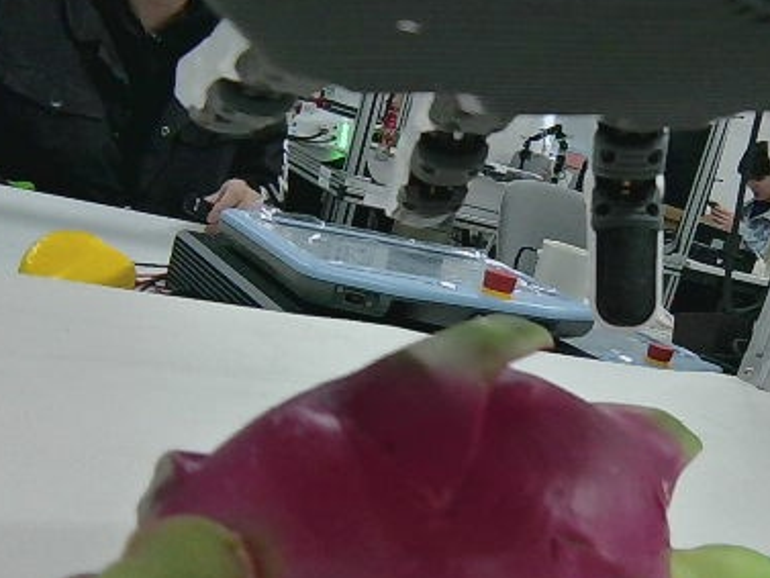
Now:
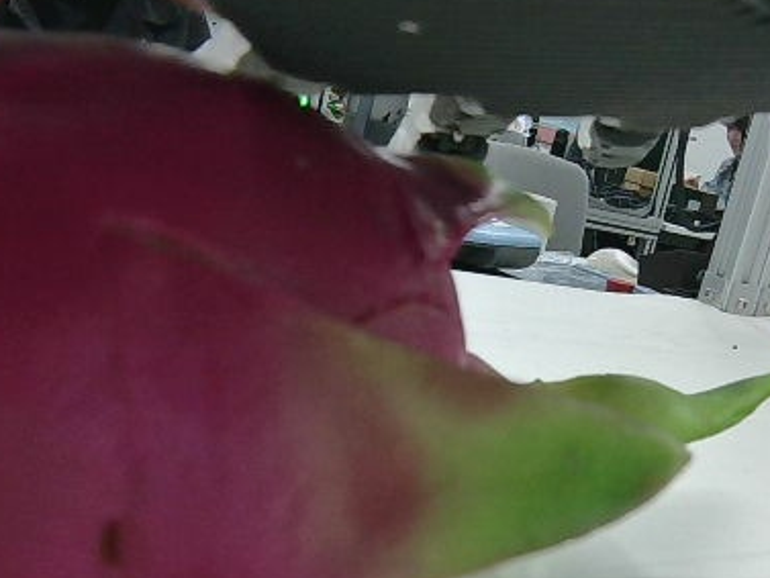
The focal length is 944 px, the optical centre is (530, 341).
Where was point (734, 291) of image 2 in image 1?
out of view
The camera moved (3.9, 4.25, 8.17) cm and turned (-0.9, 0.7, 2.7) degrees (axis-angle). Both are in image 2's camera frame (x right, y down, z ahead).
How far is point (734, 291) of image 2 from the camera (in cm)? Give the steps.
Match in image 1: out of view, so can't triangulate
Depth by eye ≈ 74.5 cm
